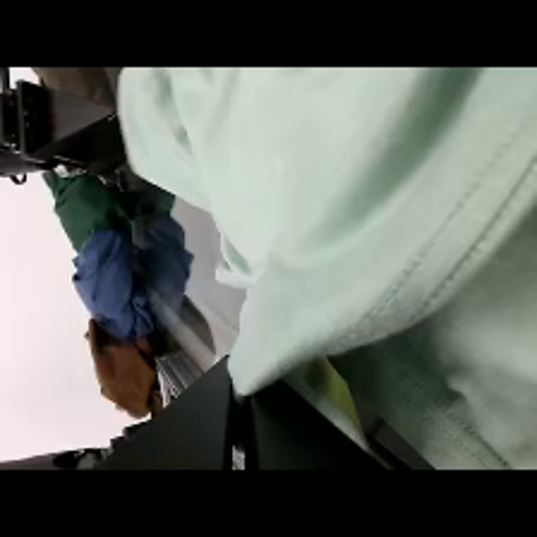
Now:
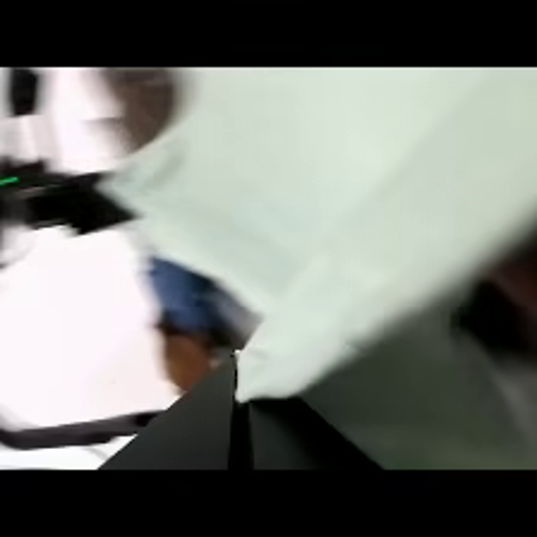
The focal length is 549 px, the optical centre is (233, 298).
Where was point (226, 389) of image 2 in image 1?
on the gripper
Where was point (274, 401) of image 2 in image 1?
on the gripper
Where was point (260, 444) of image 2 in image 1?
on the gripper
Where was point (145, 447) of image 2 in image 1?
on the gripper
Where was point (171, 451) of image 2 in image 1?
on the gripper
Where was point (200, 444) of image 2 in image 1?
on the gripper
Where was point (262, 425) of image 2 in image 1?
on the gripper
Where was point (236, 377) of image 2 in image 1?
on the gripper
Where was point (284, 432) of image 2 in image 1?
on the gripper
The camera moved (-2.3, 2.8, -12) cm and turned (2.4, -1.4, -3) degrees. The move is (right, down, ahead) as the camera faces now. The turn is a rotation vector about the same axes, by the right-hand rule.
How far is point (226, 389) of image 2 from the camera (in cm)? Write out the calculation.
In image 1: it moves with the camera, so can't triangulate
Estimated depth ≈ 13.7 cm
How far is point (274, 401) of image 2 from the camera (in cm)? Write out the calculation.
In image 1: it moves with the camera, so can't triangulate
Estimated depth ≈ 13.0 cm
